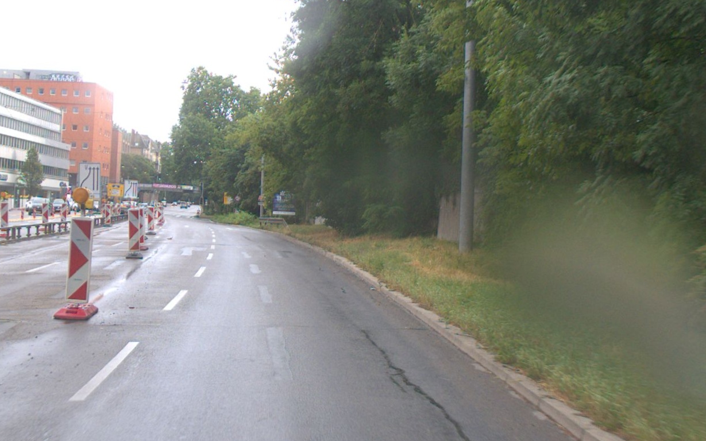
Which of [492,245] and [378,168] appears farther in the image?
[378,168]

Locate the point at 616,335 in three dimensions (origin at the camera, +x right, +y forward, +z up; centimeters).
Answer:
(288, 1035, -120)

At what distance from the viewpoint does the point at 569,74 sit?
11.3 metres

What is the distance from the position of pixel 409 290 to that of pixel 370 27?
17.6 m

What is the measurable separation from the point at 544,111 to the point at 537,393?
14.5 feet

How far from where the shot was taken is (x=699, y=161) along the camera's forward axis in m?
10.8

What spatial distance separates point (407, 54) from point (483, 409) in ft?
72.1

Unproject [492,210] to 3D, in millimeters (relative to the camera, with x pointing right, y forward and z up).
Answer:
(3506, 23684, 252)

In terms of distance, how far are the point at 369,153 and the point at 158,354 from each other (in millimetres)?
25966

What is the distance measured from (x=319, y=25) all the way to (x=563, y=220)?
556 inches

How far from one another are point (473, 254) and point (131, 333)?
13639 mm

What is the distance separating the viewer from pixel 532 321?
35.4 ft

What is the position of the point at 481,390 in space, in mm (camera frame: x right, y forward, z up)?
(1082, 7935, -1370)

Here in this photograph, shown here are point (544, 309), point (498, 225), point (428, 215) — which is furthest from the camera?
point (428, 215)

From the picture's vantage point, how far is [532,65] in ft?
43.1

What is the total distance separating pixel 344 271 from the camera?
74.7ft

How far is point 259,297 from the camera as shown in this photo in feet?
51.2

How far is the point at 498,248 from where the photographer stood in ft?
76.4

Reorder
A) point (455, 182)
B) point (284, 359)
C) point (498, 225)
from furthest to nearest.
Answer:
point (455, 182) → point (498, 225) → point (284, 359)

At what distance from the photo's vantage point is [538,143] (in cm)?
1340

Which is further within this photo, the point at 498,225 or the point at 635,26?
the point at 498,225

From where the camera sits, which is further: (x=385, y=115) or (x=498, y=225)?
(x=385, y=115)

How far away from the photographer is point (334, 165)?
3716 centimetres
